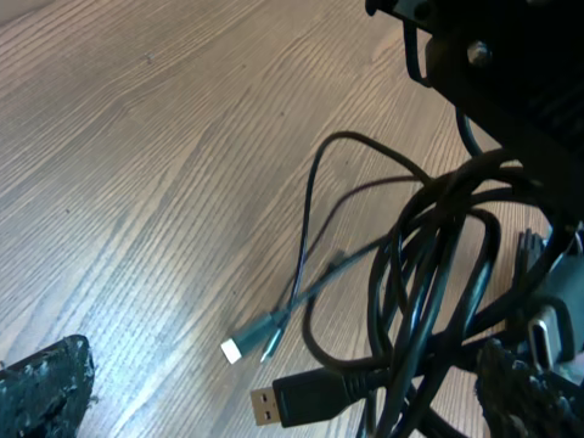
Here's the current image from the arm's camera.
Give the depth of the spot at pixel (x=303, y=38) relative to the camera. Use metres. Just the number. 0.668
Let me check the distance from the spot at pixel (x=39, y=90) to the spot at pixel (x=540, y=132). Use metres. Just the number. 0.501
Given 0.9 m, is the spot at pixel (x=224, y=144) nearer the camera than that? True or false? True.
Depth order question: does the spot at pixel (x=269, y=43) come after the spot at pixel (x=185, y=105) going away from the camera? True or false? True.
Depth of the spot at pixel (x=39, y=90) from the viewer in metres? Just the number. 0.439
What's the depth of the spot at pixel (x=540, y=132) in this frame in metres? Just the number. 0.097
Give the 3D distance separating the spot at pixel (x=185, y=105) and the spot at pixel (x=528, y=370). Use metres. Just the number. 0.500
